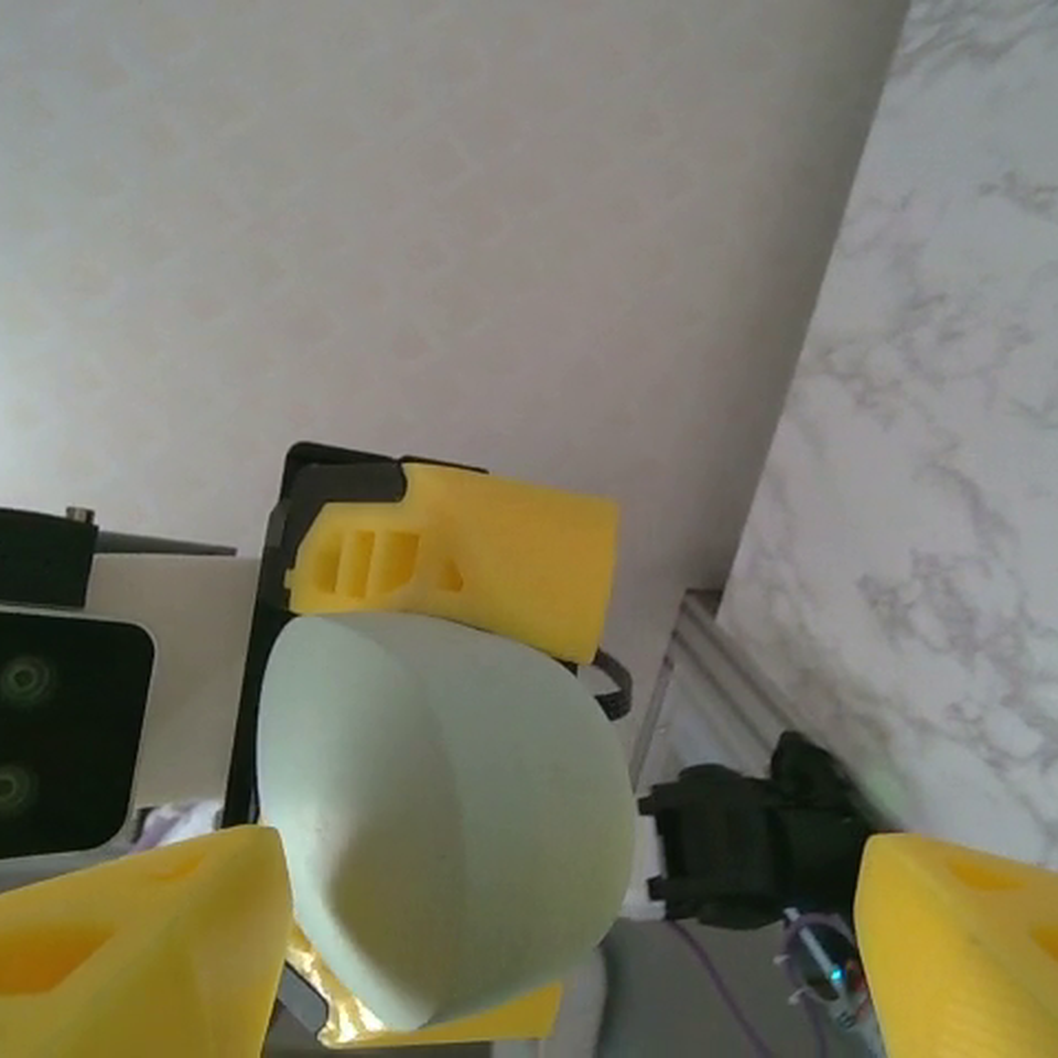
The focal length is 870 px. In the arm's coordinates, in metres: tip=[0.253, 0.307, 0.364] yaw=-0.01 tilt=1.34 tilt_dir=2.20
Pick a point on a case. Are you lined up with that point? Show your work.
Case: at (448, 814)
Spot straight below the gripper: (572, 866)
Gap right in the picture ≈ 0.007 m (measured in the arm's xy plane; from this camera angle, the point appears left of the landing spot)
Gap up in the picture ≈ 0.004 m
Picture right, in the arm's axes = (cos(yaw), sin(yaw)) = (cos(-0.01), sin(-0.01)) = (1.000, -0.010)
Picture up, in the arm's axes = (-sin(yaw), cos(yaw)) = (0.010, 1.000)
Move = gap right × picture right + gap up × picture up = 0.007 × (1.000, -0.010) + 0.004 × (0.010, 1.000) = (0.007, 0.004) m
Goal = tip + move = (0.253, 0.307) + (0.007, 0.004) = (0.260, 0.311) m
Distance to move = √(0.007² + 0.004²) = 0.008 m
Lined up (within 0.02 m)? 0.008 < 0.02, so yes
